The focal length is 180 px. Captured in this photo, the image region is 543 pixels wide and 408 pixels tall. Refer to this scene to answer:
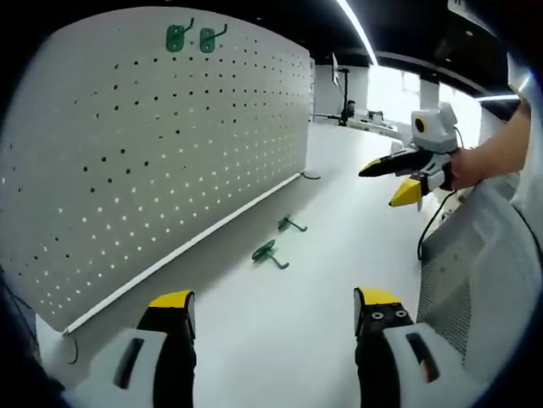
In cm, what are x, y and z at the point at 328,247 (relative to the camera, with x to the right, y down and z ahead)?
(9.2, 6.9, 27.6)

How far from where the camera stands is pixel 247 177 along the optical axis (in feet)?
1.132

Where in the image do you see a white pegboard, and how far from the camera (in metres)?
(159, 145), 0.186 metres

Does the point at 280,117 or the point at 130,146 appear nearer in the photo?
the point at 130,146

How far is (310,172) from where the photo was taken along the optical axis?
0.543 metres

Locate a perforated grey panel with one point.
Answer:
(476, 281)

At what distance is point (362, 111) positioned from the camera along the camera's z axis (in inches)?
126.24

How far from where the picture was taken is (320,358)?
132mm

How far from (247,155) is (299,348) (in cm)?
31.0

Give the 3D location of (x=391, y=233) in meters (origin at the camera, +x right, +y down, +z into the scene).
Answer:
(0.235, 0.057, 0.295)

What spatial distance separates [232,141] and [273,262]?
0.204 metres

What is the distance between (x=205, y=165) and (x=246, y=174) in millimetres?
95

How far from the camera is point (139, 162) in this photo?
171mm

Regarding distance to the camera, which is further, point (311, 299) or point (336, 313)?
point (311, 299)

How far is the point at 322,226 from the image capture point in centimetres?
32.1

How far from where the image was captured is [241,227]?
1.061 feet

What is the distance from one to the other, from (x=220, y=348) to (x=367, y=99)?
228.32 inches

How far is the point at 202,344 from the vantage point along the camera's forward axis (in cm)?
14.4

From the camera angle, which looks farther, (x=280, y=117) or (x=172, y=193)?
(x=280, y=117)
